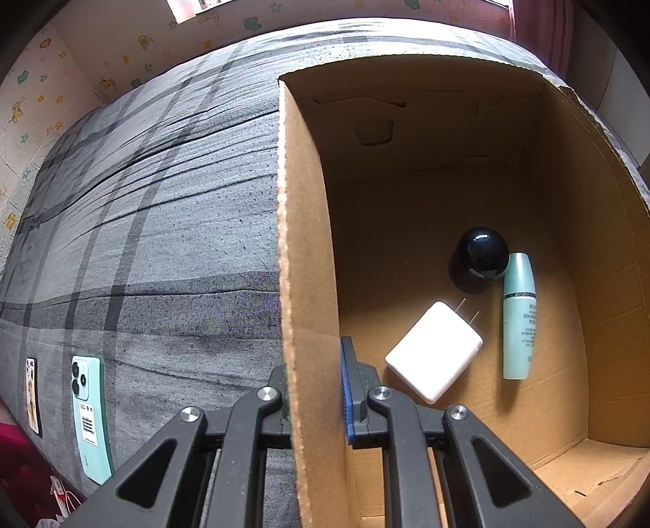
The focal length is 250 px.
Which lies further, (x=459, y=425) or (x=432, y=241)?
(x=432, y=241)

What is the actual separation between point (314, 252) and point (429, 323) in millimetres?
86

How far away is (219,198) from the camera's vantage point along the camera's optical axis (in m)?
0.244

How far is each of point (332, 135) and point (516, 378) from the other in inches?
8.63

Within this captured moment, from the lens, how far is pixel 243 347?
170 mm

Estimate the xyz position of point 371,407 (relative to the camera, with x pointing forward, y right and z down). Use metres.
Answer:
(0.075, 0.016, 0.049)

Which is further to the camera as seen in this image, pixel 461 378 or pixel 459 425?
pixel 461 378

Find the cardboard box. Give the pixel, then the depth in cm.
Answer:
[302, 284], 8.1 cm

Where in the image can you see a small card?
(32,394)

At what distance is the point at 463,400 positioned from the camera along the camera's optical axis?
5.23 inches

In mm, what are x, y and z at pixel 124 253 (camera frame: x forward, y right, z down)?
(236, -243, -18)

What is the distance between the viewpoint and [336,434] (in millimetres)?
76

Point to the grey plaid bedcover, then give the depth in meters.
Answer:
[152,227], 0.245 meters

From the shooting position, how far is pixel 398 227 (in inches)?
7.60

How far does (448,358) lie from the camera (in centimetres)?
12.5

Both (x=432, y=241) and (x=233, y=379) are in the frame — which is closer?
(x=233, y=379)

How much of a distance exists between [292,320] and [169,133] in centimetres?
46.7

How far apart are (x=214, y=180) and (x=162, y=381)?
0.717 feet

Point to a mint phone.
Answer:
(90,415)

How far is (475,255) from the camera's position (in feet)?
0.448

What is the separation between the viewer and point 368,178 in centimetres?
21.8
